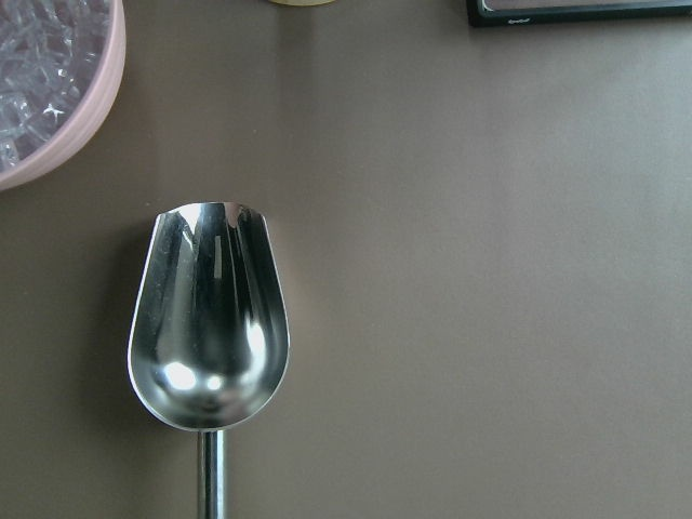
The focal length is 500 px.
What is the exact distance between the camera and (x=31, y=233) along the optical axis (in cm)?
34.0

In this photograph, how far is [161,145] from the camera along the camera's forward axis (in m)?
0.35

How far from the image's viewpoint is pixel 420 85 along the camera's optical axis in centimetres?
36.8

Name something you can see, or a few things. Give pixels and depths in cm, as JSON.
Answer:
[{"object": "steel scoop", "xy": [208, 323], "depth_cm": 32.7}]

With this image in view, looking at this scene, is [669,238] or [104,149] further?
[669,238]

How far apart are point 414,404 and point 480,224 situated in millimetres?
141

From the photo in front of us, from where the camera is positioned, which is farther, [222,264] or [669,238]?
[669,238]

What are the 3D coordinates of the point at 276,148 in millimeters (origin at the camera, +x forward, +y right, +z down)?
(357, -51, -78)

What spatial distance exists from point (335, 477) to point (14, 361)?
0.23 m

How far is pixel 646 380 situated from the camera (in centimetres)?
38.0

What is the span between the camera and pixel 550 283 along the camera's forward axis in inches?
14.75

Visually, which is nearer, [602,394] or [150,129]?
[150,129]

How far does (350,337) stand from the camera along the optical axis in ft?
1.18

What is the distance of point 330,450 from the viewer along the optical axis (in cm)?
35.6

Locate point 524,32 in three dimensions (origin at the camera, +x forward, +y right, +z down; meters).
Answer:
(0.377, 0.134, -0.170)

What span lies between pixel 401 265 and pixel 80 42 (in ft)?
0.81

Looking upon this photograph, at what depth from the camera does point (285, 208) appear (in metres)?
0.36

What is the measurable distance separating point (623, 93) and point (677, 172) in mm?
74
